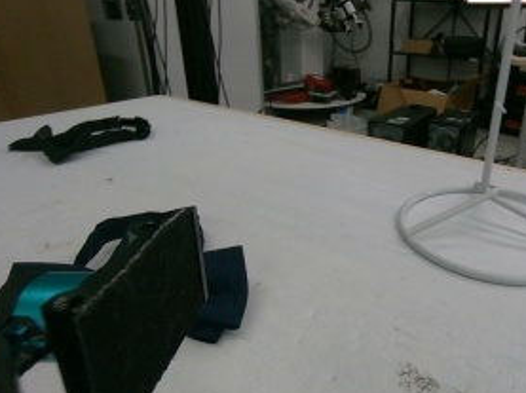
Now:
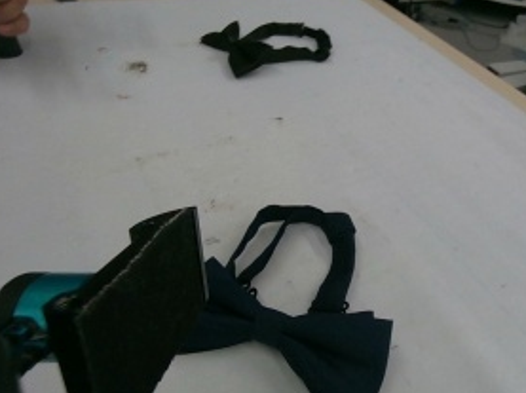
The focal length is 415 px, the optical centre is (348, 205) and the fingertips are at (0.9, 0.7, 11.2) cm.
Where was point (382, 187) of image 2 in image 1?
[221, 196]
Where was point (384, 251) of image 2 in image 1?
[232, 232]
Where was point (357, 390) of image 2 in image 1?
[227, 308]
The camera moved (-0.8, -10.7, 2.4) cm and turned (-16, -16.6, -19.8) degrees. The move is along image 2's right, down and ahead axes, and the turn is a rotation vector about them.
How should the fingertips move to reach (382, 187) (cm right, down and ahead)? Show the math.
Same point in image 1: (221, 196)
Lens distortion: small
Without the rotation = (221, 196) rotated by (16, 16.6, 19.8) degrees = (371, 57)
Shift in y = 57 − 187 = -130 px
Pixels from centre = 57 − 205 = -148 px
Depth = (focal length × move down − pixels from centre × move ahead) / shift = (415 × (-10.7) − (-148) × 2.4) / (-130) = (-4440.5 − (-355.2)) / (-130) = -4085.3 / (-130) = 31.4 cm
Right of the camera = (x − centre x) × depth / focal length = (382 − 348) × 31.4 / 415 = 2.6 cm
Down from the camera = (y − centre y) × depth / focal length = (187 − 205) × 31.4 / 415 = -1.4 cm
Offset = (right, down, depth) − fingertips = (2.6, -1.4, 31.4) − (0.9, 0.7, 11.2) = (1.7, -2.1, 20.2) cm
Between the fingers? no
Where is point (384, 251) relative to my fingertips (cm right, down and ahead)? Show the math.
Same point in image 1: (232, 232)
Lens distortion: small
Without the rotation = (232, 232) rotated by (16, 16.6, 19.8) degrees = (370, 97)
Shift in y = 97 − 251 = -154 px
Pixels from centre = 97 − 205 = -108 px
Depth = (focal length × move down − pixels from centre × move ahead) / shift = (415 × (-10.7) − (-108) × 2.4) / (-154) = (-4440.5 − (-259.2)) / (-154) = -4181.3 / (-154) = 27.2 cm
Right of the camera = (x − centre x) × depth / focal length = (384 − 348) × 27.2 / 415 = 2.4 cm
Down from the camera = (y − centre y) × depth / focal length = (251 − 205) × 27.2 / 415 = 3.0 cm
Offset = (right, down, depth) − fingertips = (2.4, 3.0, 27.2) − (0.9, 0.7, 11.2) = (1.5, 2.3, 16.0) cm
Between the fingers? no
